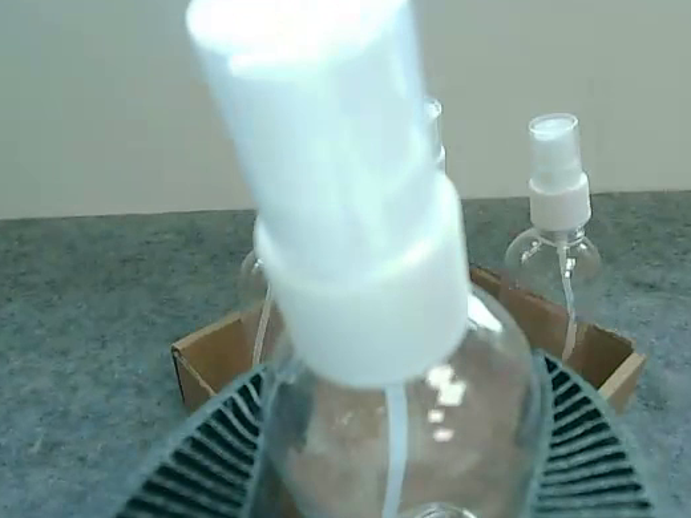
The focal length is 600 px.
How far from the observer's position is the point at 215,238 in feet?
1.417

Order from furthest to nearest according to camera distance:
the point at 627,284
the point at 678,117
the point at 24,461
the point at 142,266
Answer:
the point at 678,117, the point at 142,266, the point at 627,284, the point at 24,461

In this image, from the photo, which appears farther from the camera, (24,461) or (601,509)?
(24,461)

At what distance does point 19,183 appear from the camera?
0.456 m

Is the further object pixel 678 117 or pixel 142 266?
pixel 678 117

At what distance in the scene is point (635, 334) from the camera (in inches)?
13.11

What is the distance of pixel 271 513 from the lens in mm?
90

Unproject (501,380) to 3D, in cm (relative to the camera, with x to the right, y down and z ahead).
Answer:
(2.3, 1.8, 8.8)

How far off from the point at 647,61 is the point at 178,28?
1.084 feet

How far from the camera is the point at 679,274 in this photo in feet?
1.246

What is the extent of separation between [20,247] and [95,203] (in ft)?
0.203

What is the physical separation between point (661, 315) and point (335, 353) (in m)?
0.327

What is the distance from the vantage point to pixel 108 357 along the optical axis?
0.331 m

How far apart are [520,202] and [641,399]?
210 millimetres

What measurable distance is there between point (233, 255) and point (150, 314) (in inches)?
2.87

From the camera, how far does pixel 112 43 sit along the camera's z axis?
1.326 feet

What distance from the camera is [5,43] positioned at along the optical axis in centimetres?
40.2

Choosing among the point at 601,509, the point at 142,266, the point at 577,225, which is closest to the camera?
the point at 601,509

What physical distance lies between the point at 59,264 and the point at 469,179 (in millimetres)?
301

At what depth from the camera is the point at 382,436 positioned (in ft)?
0.277

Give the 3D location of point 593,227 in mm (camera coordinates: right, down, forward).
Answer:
(181, -23, 430)

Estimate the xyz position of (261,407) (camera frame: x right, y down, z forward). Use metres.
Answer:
(-0.014, 0.024, 0.099)
